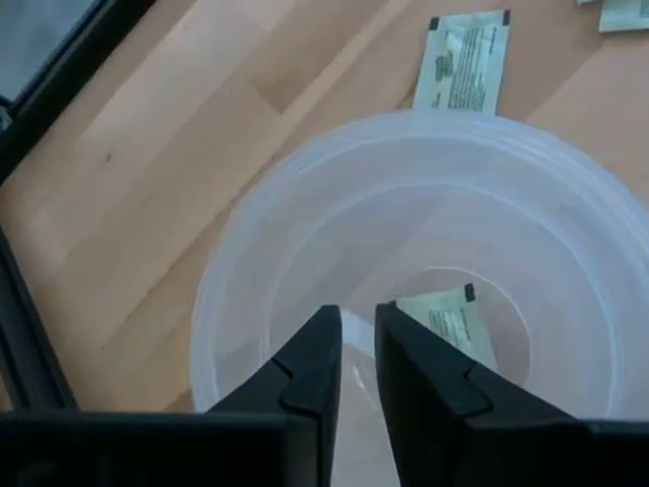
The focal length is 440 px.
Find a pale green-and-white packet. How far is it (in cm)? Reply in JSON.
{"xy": [468, 38], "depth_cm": 19.6}
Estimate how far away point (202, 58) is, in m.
0.26
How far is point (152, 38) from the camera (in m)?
0.28
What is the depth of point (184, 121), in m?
0.26
